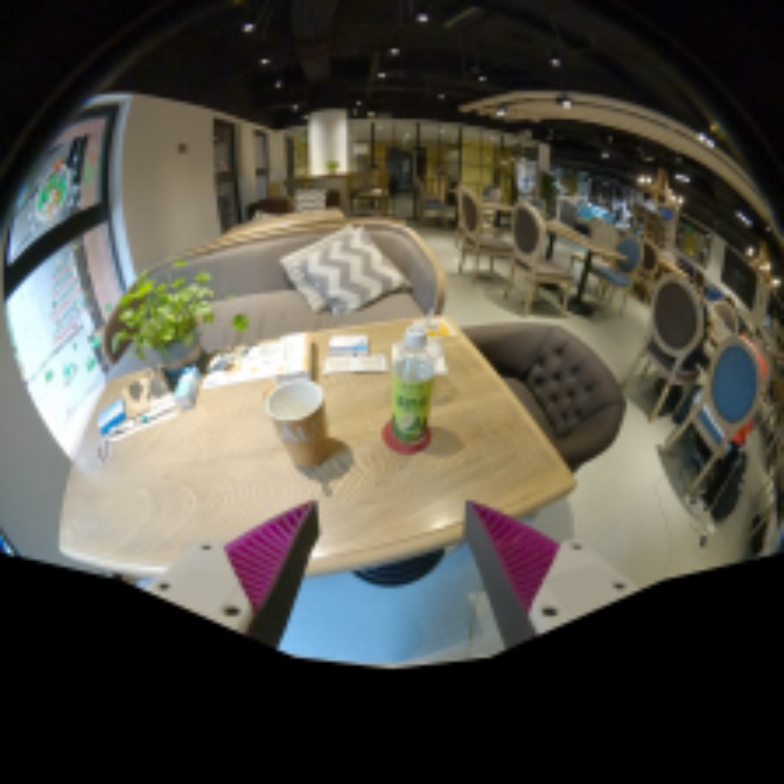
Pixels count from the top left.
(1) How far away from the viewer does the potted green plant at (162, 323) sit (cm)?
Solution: Roughly 55.1 centimetres.
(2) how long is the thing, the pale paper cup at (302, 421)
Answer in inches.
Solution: My estimate is 5.7 inches.
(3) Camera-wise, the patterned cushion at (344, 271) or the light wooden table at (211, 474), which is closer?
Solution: The light wooden table is closer to the camera.
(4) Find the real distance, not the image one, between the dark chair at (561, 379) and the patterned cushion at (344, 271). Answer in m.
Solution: Estimated: 1.047 metres.
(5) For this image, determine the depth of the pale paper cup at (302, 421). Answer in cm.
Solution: Close to 41.8 centimetres.
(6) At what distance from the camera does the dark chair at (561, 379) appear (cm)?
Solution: Looks like 93.3 centimetres.
